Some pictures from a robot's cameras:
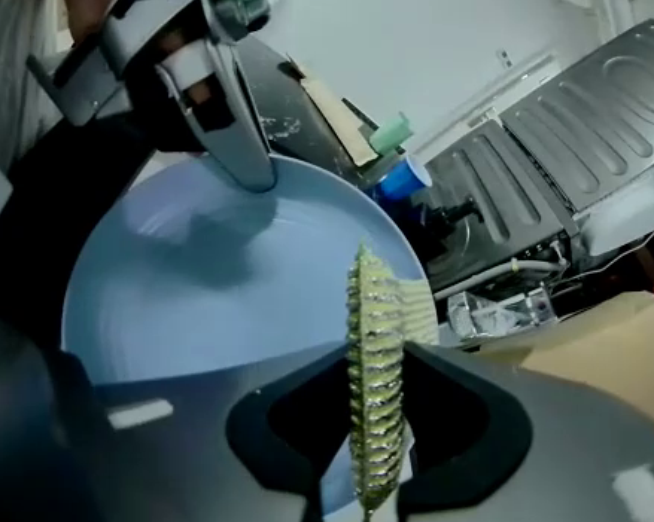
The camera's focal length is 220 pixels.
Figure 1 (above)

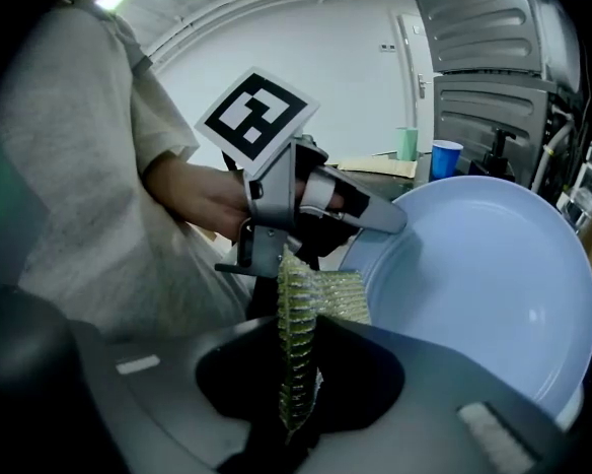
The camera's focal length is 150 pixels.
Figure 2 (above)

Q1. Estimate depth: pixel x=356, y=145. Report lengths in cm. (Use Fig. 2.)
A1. 174.7 centimeters

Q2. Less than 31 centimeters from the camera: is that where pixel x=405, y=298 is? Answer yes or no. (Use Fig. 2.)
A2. yes

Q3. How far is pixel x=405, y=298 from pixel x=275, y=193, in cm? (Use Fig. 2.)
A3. 16.2 centimeters

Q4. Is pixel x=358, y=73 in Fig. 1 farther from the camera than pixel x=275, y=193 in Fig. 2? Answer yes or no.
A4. yes

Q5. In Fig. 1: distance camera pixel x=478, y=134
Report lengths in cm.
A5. 58.6 centimeters

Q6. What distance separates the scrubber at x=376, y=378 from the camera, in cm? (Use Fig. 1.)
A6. 7.8 centimeters

